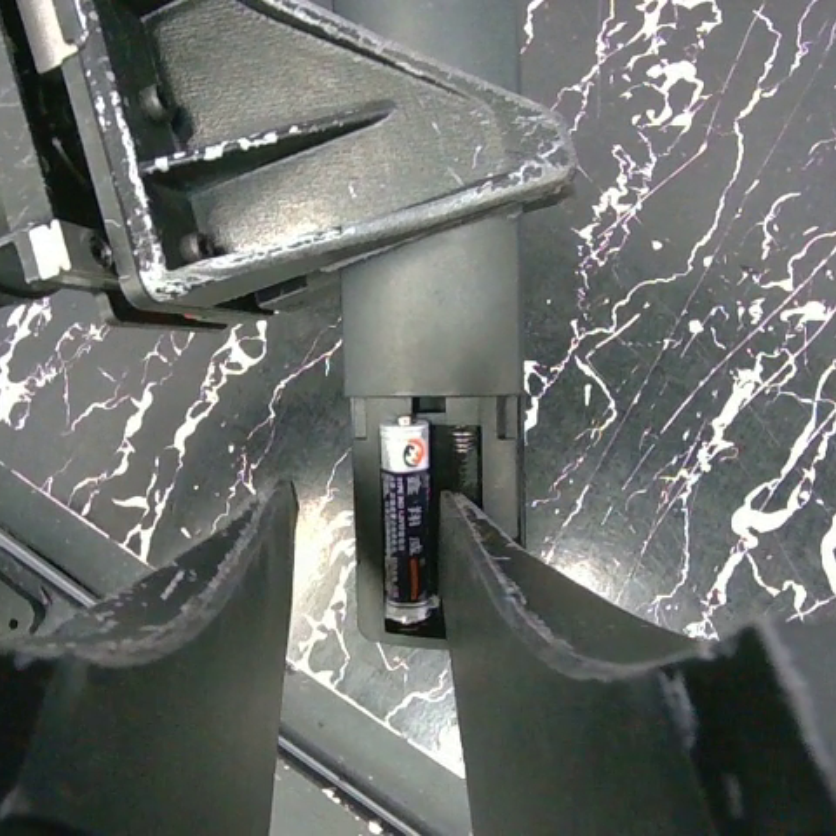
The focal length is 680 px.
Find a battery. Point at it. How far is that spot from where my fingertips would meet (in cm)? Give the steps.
Where the fingertips would meet: pixel (360, 514), depth ≈ 14.9 cm
Battery: pixel (406, 460), depth ≈ 13.6 cm
Forward = object depth - fingertip depth = 13.6 - 14.9 = -1.3 cm
Right of the fingertips ≈ 0.9 cm
Down from the fingertips ≈ -1.2 cm
Distance = √(forward² + right² + down²) = √((-1.3)² + 0.9² + (-1.2)²) = 2.0 cm
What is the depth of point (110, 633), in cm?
7.7
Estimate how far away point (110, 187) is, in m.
0.126
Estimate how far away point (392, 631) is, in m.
0.146
